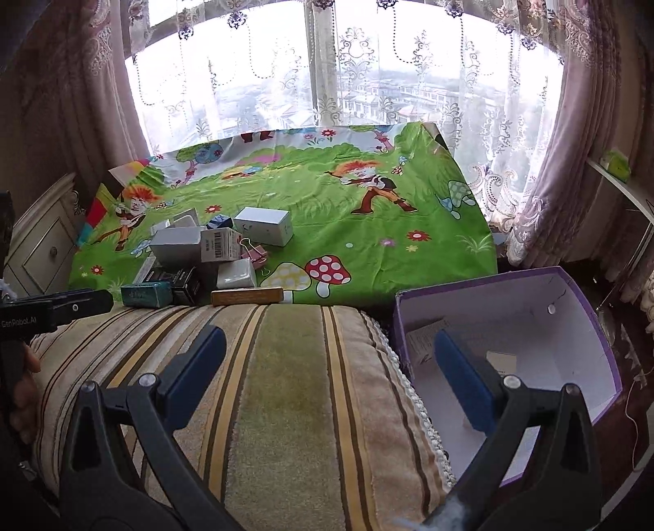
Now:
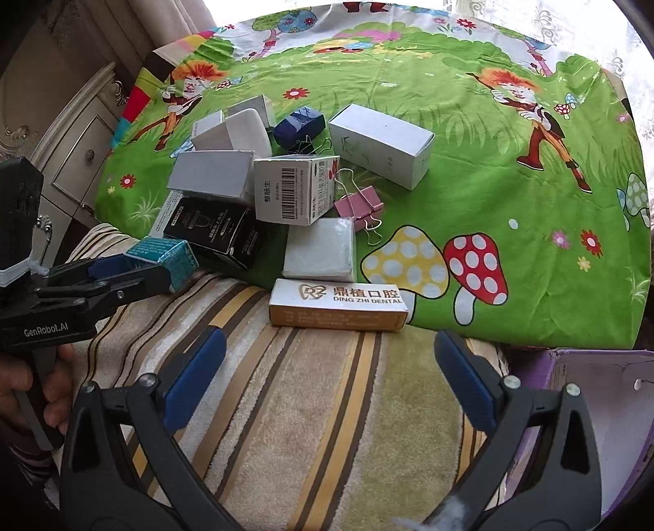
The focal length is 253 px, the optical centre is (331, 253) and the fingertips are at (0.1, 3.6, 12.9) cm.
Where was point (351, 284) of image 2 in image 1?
[254, 287]
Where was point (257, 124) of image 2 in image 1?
[193, 225]
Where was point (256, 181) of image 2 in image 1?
[202, 240]
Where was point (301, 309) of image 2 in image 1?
[228, 293]
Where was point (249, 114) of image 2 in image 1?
[188, 218]
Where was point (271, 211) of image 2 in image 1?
[210, 254]
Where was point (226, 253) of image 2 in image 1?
[183, 288]
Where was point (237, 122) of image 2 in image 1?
[181, 224]
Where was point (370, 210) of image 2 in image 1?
[261, 255]
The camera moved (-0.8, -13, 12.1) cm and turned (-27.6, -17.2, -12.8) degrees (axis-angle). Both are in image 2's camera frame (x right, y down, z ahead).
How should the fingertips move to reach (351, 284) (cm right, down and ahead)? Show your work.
In image 1: (254, 287)
Lens distortion: small
With the camera's turn undone = (254, 287) rotated by (27.6, 17.2, 12.8) degrees = (339, 152)
Shift in y = 152 − 284 = -132 px
Pixels from centre = 152 − 253 = -101 px
Depth = (focal length × move down − pixels from centre × move ahead) ÷ shift = (253 × (-13) − (-101) × 12.1) ÷ (-132) = (-3289 − (-1222.1)) ÷ (-132) = -2066.9 ÷ (-132) = 15.7 cm
Right of the camera = (x − centre x) × depth ÷ focal length = (351 − 331) × 15.7 ÷ 253 = 1.2 cm
Down from the camera = (y − centre y) × depth ÷ focal length = (284 − 253) × 15.7 ÷ 253 = 1.9 cm
From the fingertips = (right, down, depth) − fingertips = (1.2, 1.9, 15.7) − (0.1, 3.6, 12.9) = (1.1, -1.7, 2.8) cm
Between the fingers? no
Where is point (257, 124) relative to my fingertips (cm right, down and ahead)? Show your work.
In image 1: (193, 225)
Lens distortion: too large to triangulate
Depth by eye ≈ 21.8 cm
Right of the camera ≈ -7.3 cm
Down from the camera ≈ -12.7 cm
From the fingertips = (right, down, depth) − fingertips = (-7.3, -12.7, 21.8) − (0.1, 3.6, 12.9) = (-7.4, -16.3, 8.9) cm
Between the fingers? no
